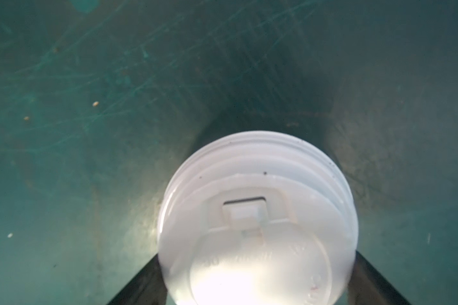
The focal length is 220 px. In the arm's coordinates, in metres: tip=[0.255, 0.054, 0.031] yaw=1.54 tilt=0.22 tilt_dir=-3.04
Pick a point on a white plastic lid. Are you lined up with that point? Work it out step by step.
White plastic lid: at (258, 225)
Going straight down, the gripper lands at: (251, 272)
Error right in the picture ≈ 0.002 m
Error up in the picture ≈ 0.025 m
Picture right, in the arm's axes = (cos(yaw), sin(yaw)) = (cos(1.54), sin(1.54)) = (0.031, 1.000)
Picture up, in the arm's axes = (-sin(yaw), cos(yaw)) = (-1.000, 0.031)
Move = error right × picture right + error up × picture up = 0.002 × (0.031, 1.000) + 0.025 × (-1.000, 0.031) = (-0.025, 0.003) m
Goal = tip + move = (0.255, 0.054) + (-0.025, 0.003) = (0.230, 0.057) m
Length of the move = √((-0.025)² + 0.003²) = 0.025 m
Lined up (within 0.02 m)? 0.025 ≥ 0.02, so no
